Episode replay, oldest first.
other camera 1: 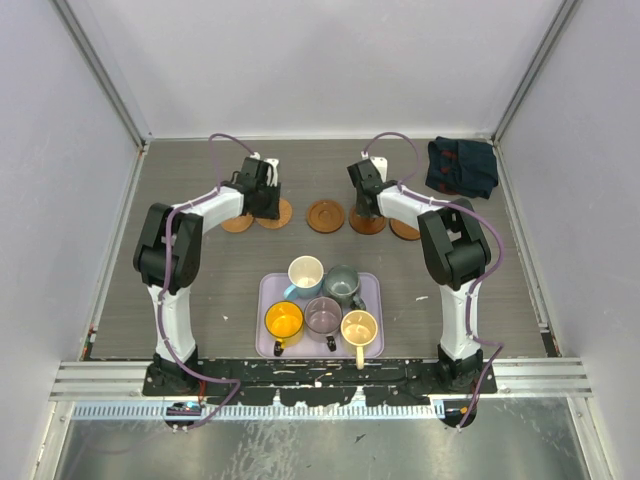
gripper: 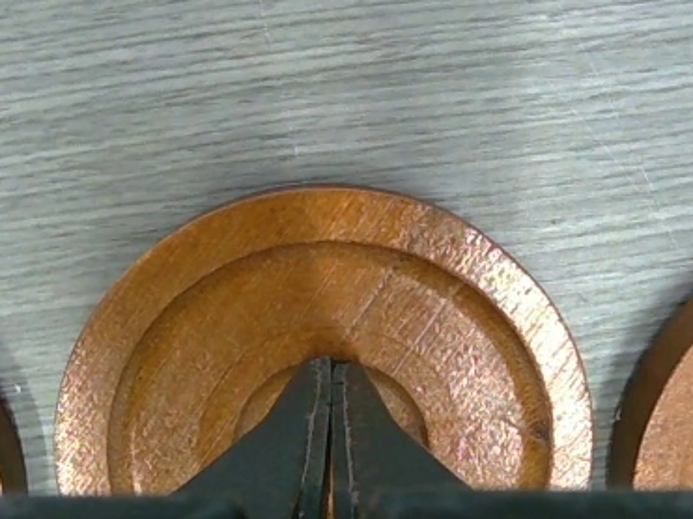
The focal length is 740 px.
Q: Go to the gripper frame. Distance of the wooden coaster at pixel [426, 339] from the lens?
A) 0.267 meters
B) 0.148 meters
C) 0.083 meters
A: B) 0.148 meters
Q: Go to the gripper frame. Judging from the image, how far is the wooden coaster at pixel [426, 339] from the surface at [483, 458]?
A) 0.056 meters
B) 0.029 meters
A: B) 0.029 meters
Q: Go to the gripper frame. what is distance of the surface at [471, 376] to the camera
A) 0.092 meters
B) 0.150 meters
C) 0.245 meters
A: B) 0.150 meters
